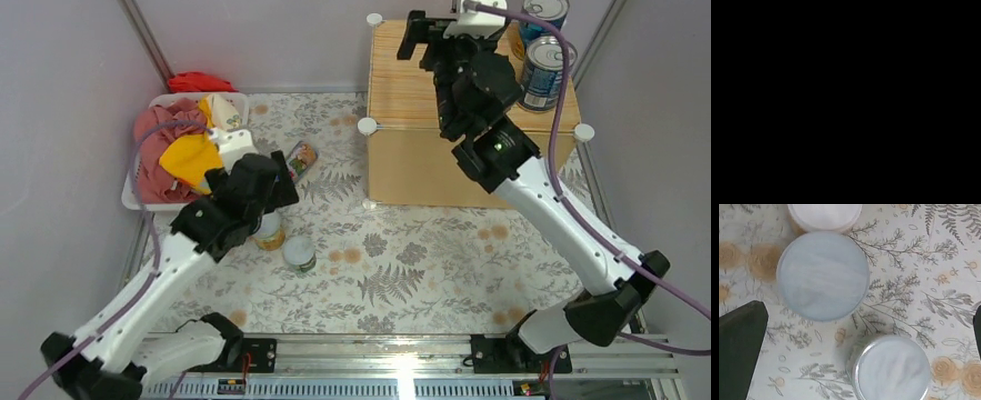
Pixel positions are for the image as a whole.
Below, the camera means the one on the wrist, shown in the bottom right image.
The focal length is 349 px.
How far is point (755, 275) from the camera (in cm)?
35.1
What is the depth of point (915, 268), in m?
0.387
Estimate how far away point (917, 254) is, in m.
0.390
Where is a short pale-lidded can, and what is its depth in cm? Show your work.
Position in the image: (891, 373)
Edge pixels: (849, 374), (931, 374)
Size in pixels = 931 - 849 = 82 px
Physical size ~ 7.2 cm
Distance from the camera = focal length * physical size / size in pixels = 349 * 7.2 / 82 = 30.6 cm
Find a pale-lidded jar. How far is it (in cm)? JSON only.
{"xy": [824, 275], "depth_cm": 27.9}
